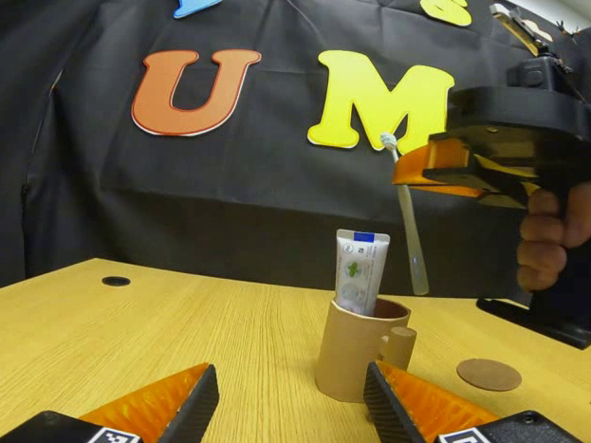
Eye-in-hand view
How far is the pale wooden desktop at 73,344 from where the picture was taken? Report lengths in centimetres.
22.7 centimetres.
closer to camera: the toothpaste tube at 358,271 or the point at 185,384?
The point at 185,384.
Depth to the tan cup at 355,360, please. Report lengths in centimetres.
22.6 centimetres.
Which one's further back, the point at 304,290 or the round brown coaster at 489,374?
The point at 304,290.
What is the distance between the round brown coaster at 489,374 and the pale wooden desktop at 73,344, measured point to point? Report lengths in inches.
18.9 inches.
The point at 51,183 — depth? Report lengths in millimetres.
547 millimetres.
